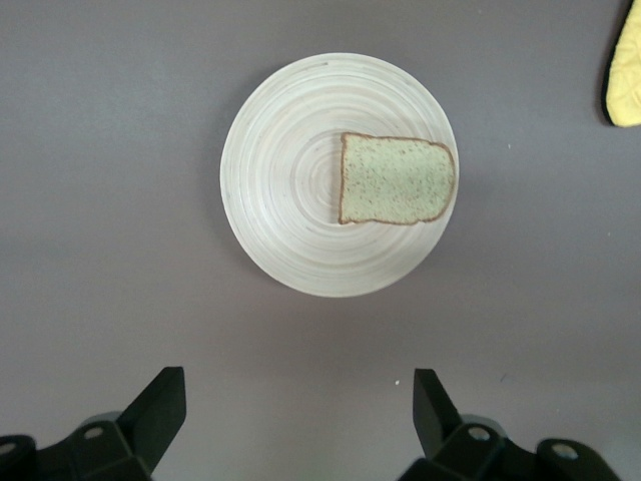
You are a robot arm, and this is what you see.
How far does the camera sit from the plate at column 281, row 191 in cm? Reply in plain English.
Answer:
That's 50.5cm.
Which object has the greater depth, the spot at pixel column 177, row 162 or the spot at pixel column 529, row 205? Reply in plain English.
Answer:
The spot at pixel column 529, row 205.
So how far away from us is the spot at pixel column 526, row 49 in this picture in cm? Reply in plain English.
Answer:
Somewhere near 51.8cm.
How far does the camera sit from the spot at pixel column 412, row 103 in cm? Reply in plain English.
Answer:
Approximately 48.1cm.
How far are the spot at pixel column 529, row 205 and the plate at column 281, row 191 from each other in cm? Reply in plain English.
Answer:
Somewhere around 36.8cm.
The spot at pixel column 76, row 285 — depth in cm? Reply in plain English.
Answer:
The depth is 50.5cm.
distance the spot at pixel column 526, row 49 and the spot at pixel column 177, row 162
(Unit: cm) Reply in plain English.
Answer:
About 48.5cm.
How long would a straight line from the spot at pixel column 502, row 120 to the spot at pixel column 144, row 156 be in cm? Reply in plain English.
Answer:
Best guess: 48.0cm.
